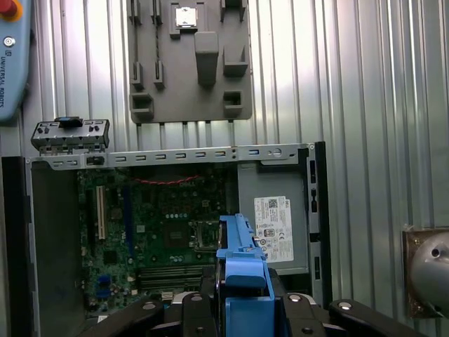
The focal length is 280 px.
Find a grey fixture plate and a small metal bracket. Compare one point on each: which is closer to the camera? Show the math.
Grey fixture plate: at (189, 64), depth ~ 47.3 cm
Small metal bracket: at (71, 134), depth ~ 34.0 cm
Compare the depths: 34.0 < 47.3
Closer: small metal bracket
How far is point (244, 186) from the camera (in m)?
0.326
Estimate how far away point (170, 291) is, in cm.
45.6
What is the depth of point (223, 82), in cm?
47.8
